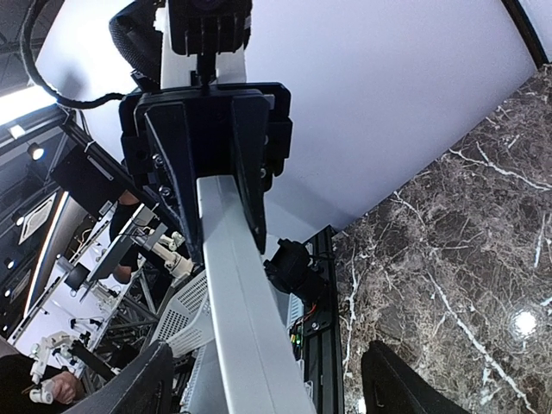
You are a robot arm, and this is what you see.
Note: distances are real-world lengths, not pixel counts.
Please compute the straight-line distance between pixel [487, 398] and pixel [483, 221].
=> About 27.0 cm.
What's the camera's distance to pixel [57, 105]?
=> About 59.5 cm.
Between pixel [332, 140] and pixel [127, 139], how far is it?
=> About 55.2 cm.
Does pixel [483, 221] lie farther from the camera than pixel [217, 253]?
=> Yes.
